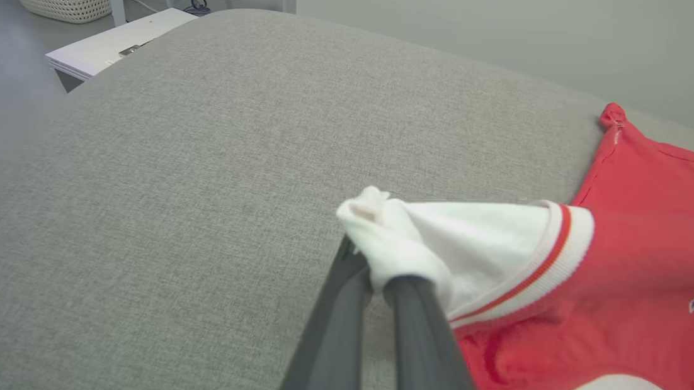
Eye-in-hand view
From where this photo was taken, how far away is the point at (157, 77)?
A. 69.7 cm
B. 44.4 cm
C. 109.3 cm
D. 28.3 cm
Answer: D
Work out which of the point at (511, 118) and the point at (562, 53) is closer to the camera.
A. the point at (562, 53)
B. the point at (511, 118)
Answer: B
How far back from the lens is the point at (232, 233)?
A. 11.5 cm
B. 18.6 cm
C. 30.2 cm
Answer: B
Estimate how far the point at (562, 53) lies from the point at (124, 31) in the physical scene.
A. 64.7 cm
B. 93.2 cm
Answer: B
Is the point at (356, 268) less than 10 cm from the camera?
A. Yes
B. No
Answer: A
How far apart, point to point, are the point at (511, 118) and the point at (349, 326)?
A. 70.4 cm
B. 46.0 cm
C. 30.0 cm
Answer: C
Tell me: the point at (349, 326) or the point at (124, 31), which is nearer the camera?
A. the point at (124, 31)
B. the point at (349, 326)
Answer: B
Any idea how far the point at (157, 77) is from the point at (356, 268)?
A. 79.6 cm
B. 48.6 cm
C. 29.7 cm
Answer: C
